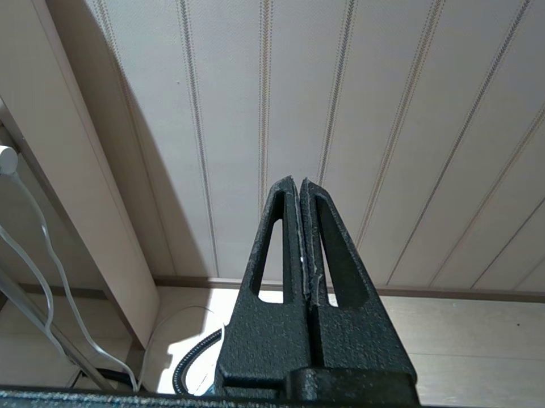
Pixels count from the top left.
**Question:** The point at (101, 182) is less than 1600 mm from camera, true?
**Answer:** Yes.

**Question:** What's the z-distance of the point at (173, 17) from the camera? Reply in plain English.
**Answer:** Around 514 mm.

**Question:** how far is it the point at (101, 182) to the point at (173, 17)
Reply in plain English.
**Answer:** It's about 313 mm.

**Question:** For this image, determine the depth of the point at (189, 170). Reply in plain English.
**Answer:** 728 mm, roughly.

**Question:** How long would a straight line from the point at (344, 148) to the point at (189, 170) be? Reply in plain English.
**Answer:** About 307 mm.

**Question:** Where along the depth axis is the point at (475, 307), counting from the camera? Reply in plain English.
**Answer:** Looks like 1014 mm.

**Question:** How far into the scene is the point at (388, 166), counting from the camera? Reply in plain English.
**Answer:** The depth is 719 mm.

